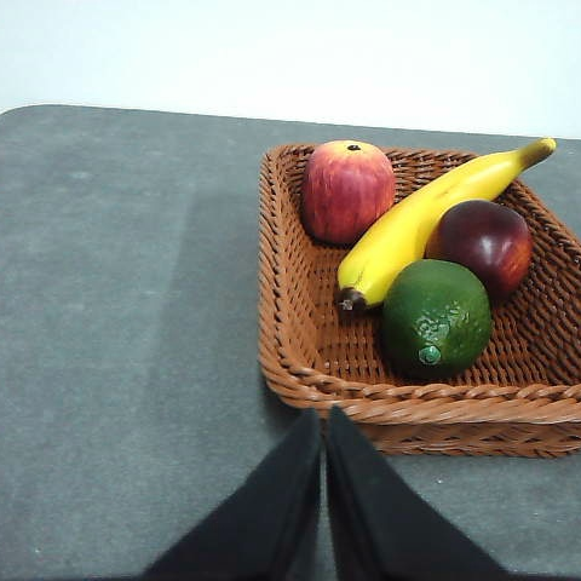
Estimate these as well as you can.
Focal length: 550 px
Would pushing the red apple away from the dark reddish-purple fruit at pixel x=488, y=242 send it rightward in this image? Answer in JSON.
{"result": "no"}

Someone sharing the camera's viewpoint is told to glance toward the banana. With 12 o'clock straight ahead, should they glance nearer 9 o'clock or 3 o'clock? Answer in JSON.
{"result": "3 o'clock"}

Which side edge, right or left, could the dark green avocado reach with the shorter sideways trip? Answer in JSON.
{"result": "right"}

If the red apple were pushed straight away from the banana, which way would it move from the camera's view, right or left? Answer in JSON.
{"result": "left"}

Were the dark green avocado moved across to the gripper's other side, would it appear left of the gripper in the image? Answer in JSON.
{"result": "yes"}

